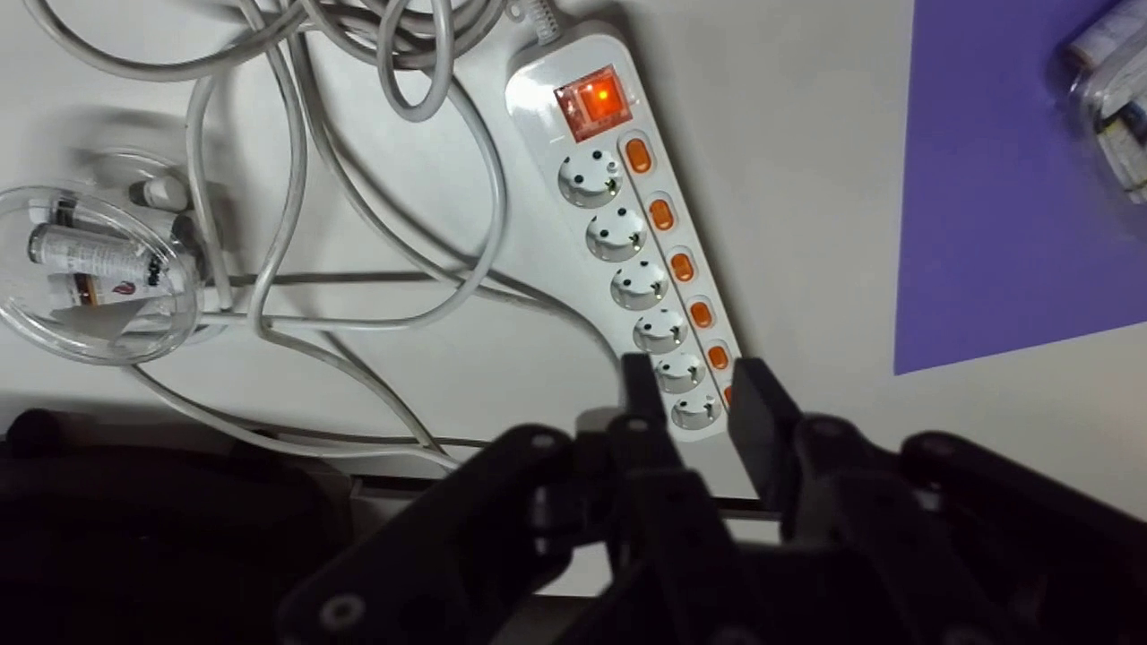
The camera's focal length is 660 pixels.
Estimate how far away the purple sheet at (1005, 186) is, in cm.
45.4
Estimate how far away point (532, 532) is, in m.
0.12
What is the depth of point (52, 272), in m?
0.40
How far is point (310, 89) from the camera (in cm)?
38.2
